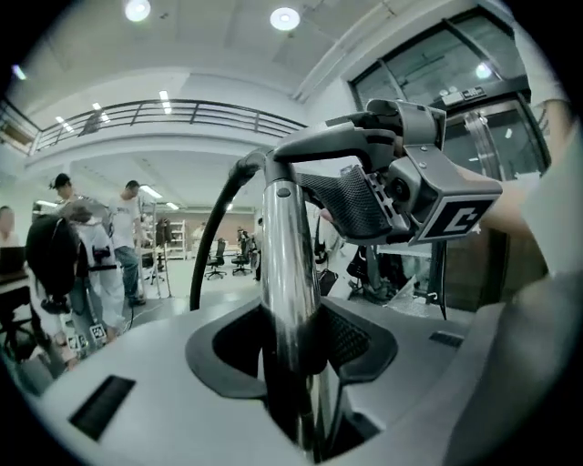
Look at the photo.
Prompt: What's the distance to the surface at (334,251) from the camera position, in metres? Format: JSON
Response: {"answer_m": 2.074}

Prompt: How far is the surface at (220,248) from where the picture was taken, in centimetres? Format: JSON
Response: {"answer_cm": 405.7}

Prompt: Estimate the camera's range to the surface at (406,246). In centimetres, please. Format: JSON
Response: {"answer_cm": 172.7}

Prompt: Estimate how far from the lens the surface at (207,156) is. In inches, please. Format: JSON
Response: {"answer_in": 80.5}

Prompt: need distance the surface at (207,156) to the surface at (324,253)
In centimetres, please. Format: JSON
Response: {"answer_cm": 285.2}

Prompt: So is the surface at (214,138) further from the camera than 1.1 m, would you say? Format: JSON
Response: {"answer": true}

